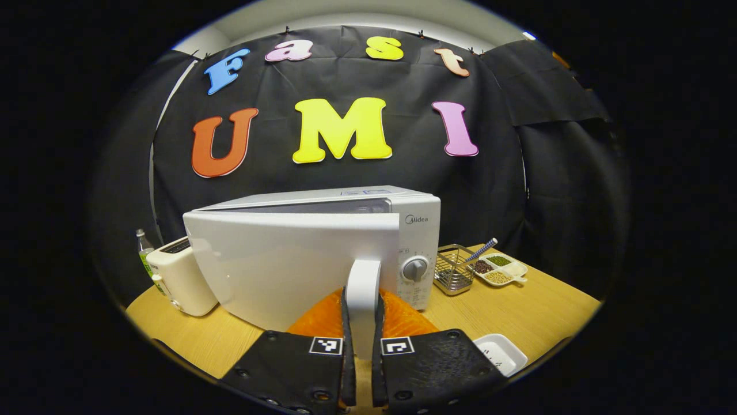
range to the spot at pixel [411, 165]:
0.626 meters.
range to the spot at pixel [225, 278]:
0.153 meters.
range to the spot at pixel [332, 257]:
0.131 meters.
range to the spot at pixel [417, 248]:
0.238 meters.
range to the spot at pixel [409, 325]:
0.078 meters.
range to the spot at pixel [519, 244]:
0.750 meters.
